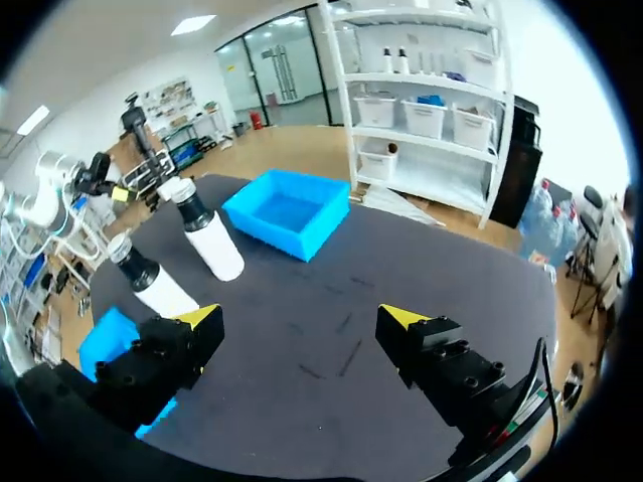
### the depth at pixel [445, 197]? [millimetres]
Approximately 1351 mm.

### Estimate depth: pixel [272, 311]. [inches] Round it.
Approximately 13 in.

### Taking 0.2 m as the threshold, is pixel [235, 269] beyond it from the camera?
Yes.

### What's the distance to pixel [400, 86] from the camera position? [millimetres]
Approximately 1304 mm.

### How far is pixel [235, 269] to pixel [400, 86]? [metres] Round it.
Approximately 1.80 m.

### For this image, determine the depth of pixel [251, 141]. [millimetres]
Approximately 3461 mm.

